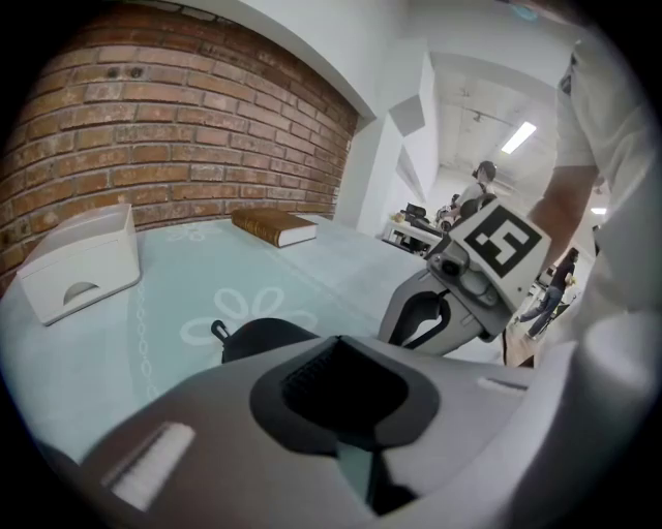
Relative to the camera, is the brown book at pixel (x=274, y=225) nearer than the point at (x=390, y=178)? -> Yes
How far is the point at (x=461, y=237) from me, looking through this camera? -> Around 12.0 cm.
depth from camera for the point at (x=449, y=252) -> 12.4 cm.
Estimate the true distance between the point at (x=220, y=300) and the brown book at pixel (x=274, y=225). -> About 22.8 cm, straight-line.
